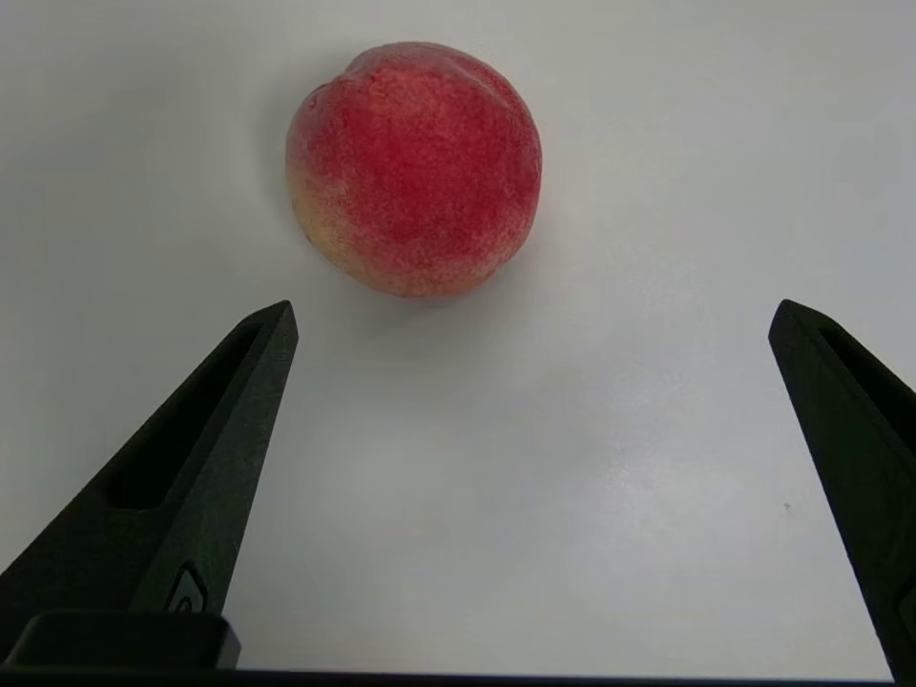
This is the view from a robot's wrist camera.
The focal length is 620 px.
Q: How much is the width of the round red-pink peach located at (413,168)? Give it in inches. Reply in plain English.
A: Around 2.8 in, I'd say.
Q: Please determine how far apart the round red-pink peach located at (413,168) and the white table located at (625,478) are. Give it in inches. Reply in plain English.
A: Best guess: 5.8 in.
